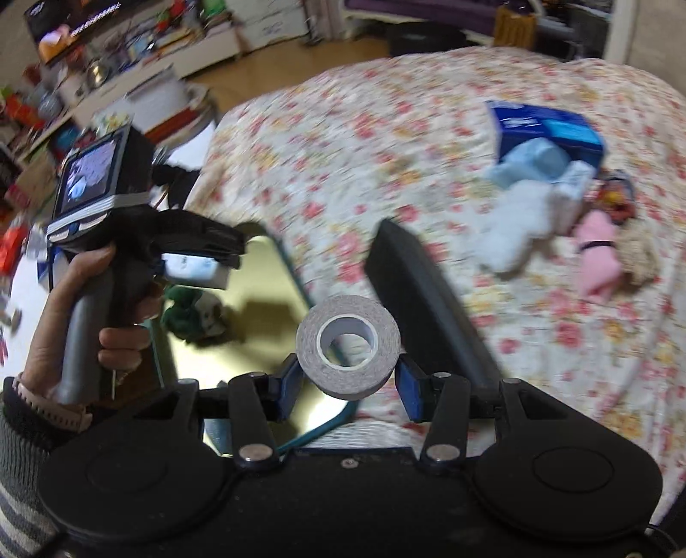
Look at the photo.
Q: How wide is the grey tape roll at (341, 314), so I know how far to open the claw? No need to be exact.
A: Somewhere near 4 centimeters.
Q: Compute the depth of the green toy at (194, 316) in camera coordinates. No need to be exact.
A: I'd say 33 centimeters.
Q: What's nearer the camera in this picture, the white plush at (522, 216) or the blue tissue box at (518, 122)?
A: Going with the white plush.
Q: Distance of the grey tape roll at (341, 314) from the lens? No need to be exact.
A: Roughly 13 centimeters.
